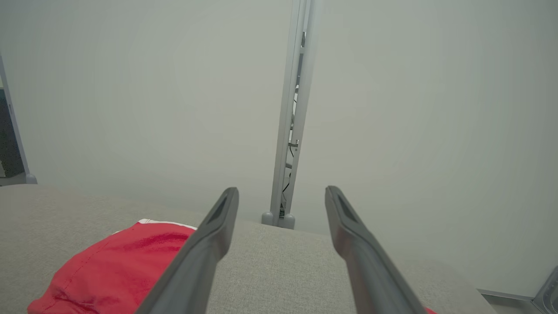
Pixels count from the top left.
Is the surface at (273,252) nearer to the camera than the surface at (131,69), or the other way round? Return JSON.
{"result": "surface at (273,252)"}
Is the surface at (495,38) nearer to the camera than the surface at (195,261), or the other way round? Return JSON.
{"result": "surface at (195,261)"}
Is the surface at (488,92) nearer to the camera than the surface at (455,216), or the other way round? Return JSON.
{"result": "surface at (488,92)"}
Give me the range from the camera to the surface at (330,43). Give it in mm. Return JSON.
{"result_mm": 592}
